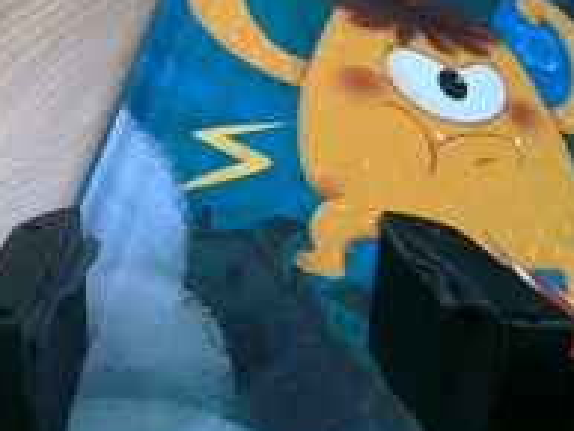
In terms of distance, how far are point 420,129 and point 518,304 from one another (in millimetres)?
86

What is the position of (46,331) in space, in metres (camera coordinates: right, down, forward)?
(-0.027, 0.013, 0.069)

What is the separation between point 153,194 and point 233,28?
0.045m

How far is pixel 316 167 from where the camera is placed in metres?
0.138

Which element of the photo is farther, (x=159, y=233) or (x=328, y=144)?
(x=328, y=144)

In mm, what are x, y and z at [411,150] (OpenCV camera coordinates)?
(27, -14, 153)

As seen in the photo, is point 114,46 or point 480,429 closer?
point 480,429

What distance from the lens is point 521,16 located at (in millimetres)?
193

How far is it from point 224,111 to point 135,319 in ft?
0.157

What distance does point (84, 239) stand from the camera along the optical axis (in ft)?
0.354

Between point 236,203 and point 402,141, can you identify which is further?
point 402,141

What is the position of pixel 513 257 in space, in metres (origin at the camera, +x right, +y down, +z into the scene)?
(0.049, 0.010, 0.156)

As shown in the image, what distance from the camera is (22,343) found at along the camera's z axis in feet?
0.212

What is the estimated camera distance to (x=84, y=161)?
0.144 meters

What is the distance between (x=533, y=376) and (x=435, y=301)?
1.4 cm

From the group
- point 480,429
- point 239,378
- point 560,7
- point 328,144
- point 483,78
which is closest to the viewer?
point 480,429

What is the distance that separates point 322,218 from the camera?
0.134 m

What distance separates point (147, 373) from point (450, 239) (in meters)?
0.051

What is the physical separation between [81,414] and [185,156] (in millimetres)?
52

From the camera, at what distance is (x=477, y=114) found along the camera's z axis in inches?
6.64

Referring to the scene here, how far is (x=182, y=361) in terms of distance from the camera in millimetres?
108

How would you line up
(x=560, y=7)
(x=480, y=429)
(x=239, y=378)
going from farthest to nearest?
(x=560, y=7) > (x=239, y=378) > (x=480, y=429)

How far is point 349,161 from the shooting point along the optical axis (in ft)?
0.469
